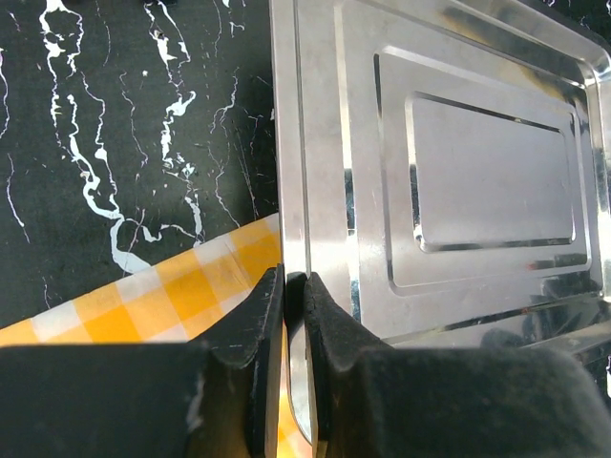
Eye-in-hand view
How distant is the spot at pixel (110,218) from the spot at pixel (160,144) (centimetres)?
5.7 centimetres
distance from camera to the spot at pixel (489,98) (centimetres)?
25.4 centimetres
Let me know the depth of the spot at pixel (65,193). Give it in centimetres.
22.8 centimetres
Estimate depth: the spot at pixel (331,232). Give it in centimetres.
17.6 centimetres
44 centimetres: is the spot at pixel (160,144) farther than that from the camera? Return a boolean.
false
